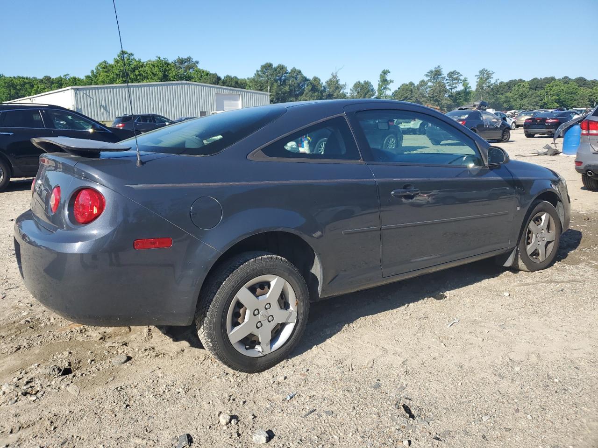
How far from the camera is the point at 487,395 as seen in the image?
2688 mm

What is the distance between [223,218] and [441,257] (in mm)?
1951

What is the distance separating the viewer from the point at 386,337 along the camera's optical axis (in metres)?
3.38

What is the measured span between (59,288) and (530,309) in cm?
345

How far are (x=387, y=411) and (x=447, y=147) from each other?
2369 millimetres

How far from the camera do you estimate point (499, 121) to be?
22609 millimetres

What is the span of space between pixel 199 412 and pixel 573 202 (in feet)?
25.8

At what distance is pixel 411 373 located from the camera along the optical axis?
9.55 feet

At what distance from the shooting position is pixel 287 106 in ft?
11.0

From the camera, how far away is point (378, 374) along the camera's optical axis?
9.48ft

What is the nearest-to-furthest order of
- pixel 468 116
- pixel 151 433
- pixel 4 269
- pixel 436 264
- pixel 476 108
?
1. pixel 151 433
2. pixel 436 264
3. pixel 4 269
4. pixel 468 116
5. pixel 476 108

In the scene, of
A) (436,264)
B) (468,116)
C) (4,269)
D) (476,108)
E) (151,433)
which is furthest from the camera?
(476,108)

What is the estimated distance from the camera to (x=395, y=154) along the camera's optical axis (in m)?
3.61

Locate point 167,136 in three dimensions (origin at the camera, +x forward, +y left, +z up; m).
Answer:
(3.33, 0.92, 0.61)

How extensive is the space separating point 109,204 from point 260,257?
88 centimetres

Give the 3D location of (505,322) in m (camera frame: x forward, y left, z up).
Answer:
(3.63, -1.57, -0.75)

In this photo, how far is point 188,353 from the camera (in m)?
3.11

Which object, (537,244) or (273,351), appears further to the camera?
(537,244)

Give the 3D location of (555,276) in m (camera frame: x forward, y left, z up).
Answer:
(4.66, -2.52, -0.51)

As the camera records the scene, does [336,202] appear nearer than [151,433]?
No

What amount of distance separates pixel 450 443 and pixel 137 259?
179 cm

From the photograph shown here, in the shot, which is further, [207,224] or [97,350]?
[97,350]

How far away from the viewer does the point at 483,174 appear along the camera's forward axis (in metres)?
4.03
